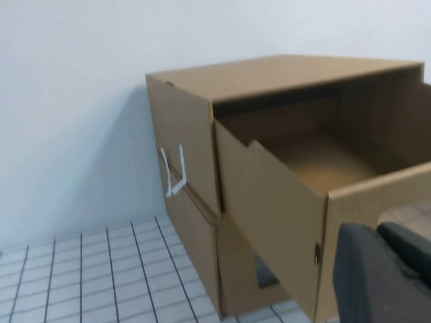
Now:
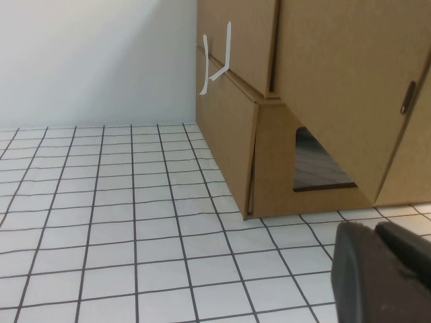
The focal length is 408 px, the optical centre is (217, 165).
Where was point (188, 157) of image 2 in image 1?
[164, 257]
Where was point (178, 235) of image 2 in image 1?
out of view
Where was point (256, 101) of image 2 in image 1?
[212, 222]
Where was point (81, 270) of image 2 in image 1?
out of view
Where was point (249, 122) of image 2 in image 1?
[209, 238]
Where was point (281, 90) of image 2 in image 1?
[230, 214]
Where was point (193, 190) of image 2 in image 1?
[172, 295]
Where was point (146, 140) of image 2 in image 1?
[123, 244]
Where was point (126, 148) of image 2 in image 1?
[104, 257]
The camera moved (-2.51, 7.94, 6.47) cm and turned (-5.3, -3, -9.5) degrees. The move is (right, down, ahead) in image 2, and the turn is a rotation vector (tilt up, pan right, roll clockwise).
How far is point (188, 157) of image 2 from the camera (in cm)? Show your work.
Match in image 1: (164, 257)
Lens distortion: small
Corrected for the turn = (164, 257) rotated by (5.3, 3, 9.5) degrees = (175, 210)
Parallax in y = 210 - 157 = 53 px
Pixels from centre = 210 - 165 = 45 px
Depth = (focal length * move down - pixels from centre * move ahead) / parallax = (408 * 7.94 - 45 * 6.47) / 53 = (3239.52 - 291.15) / 53 = 2948.37 / 53 = 55.6 cm
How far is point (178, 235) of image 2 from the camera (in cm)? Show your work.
Match in image 1: out of view, so can't triangulate
Depth by eye ≈ 39.2 cm
